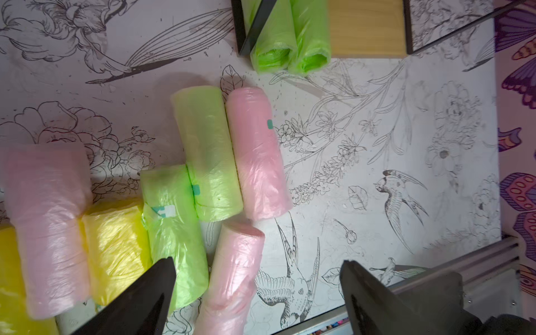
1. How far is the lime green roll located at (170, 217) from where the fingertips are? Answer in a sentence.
Distance from the claw tips to the lime green roll located at (170, 217) is estimated at 11.8 centimetres.
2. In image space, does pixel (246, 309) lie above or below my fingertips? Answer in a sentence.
Pixel (246, 309) appears below the fingertips in the 2D image.
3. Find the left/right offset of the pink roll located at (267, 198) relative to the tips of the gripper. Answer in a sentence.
Lining my fingers up with the pink roll located at (267, 198) takes a sideways move of 0.8 centimetres to the right.
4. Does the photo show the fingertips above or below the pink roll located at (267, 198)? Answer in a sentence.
The fingertips appear below the pink roll located at (267, 198) in the photo.
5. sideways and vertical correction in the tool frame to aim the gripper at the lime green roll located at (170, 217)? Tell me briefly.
Move 8.4 centimetres to the left and 3.4 centimetres down.
